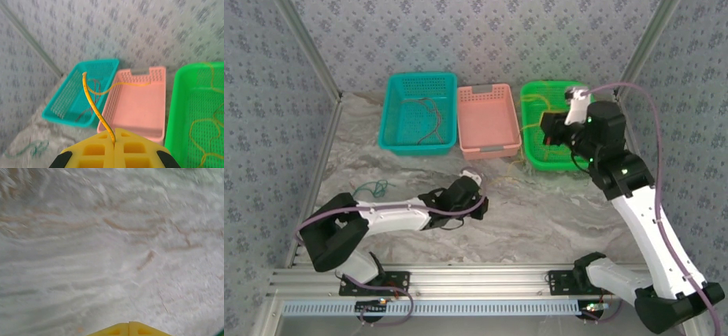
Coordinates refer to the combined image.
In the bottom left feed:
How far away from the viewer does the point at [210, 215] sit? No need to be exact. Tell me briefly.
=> Around 211 mm.
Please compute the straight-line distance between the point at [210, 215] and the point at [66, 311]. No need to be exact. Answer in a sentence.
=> I get 177 mm.
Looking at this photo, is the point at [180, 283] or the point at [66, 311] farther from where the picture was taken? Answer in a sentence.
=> The point at [180, 283] is more distant.
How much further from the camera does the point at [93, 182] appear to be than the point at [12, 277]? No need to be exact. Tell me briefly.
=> About 37 mm.
